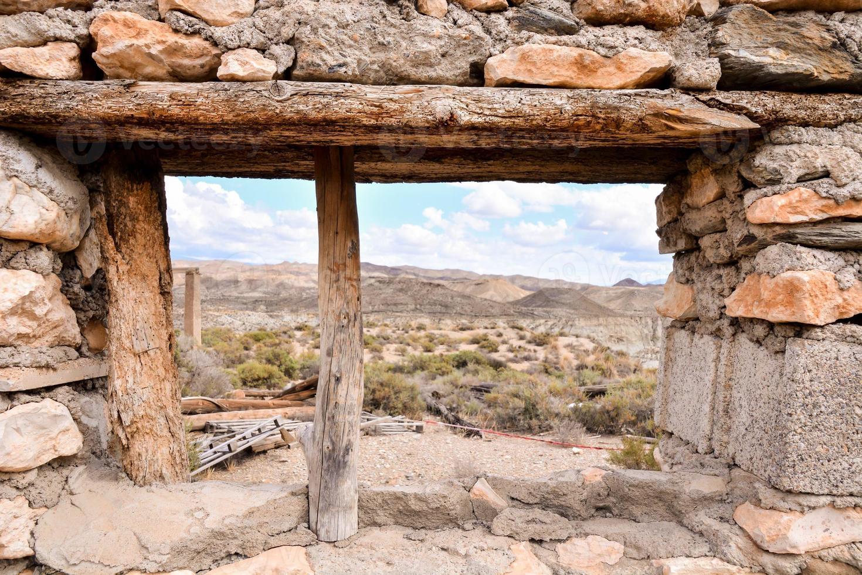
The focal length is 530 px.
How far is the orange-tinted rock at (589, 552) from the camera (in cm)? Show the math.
Edge pixels: (557, 544), (619, 561)
Real span ≈ 27.6 cm
Span in the image = √((619 - 557)² + (561 - 544)²) = 64 px
Distance = focal length · real span / span in the image = 530 · 27.6 / 64 = 228.6 cm
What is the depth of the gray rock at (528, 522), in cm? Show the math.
Edge pixels: (490, 525), (574, 530)
Real span ≈ 37.8 cm
Span in the image = √((574 - 490)² + (530 - 525)²) = 84 px
Distance = focal length · real span / span in the image = 530 · 37.8 / 84 = 238.5 cm
